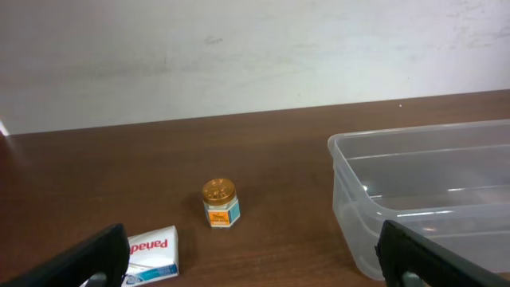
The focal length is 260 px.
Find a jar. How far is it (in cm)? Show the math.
Position in the image: (218, 190)
Endpoints: (216, 178), (225, 227)
Apparent size = √((225 − 216)² + (227 − 178)²) = 50 px
Real size ≈ 5.9 cm
Distance from the camera = focal length × real size ÷ apparent size = 260 × 5.9 ÷ 50 = 30.7 cm
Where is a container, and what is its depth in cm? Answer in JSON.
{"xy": [422, 176], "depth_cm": 32.6}
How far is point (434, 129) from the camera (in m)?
0.29
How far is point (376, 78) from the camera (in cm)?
60.8
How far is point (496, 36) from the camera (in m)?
0.58
